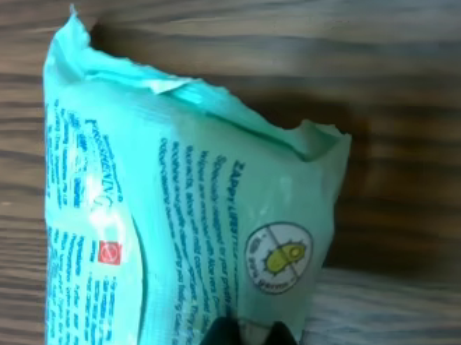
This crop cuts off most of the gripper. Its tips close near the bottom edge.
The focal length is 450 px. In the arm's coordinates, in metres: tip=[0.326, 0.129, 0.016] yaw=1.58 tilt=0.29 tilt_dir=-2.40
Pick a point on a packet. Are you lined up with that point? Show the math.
Packet: pixel (193, 190)
Spot straight below the gripper: (274, 289)
Error right in the picture ~ -0.011 m
Error up in the picture ~ 0.034 m
Picture right, in the arm's axes = (cos(yaw), sin(yaw)) = (cos(1.58), sin(1.58)) = (-0.009, 1.000)
Picture up, in the arm's axes = (-sin(yaw), cos(yaw)) = (-1.000, -0.009)
Move = error right * picture right + error up * picture up = -0.011 * (-0.009, 1.000) + 0.034 * (-1.000, -0.009) = (-0.034, -0.011) m
New position = tip + move = (0.326, 0.129) + (-0.034, -0.011) = (0.292, 0.118) m
Distance to move = sqrt((-0.034)**2 + (-0.011)**2) = 0.036 m
Lined up (within 0.02 m)? 0.036 >= 0.02, so no
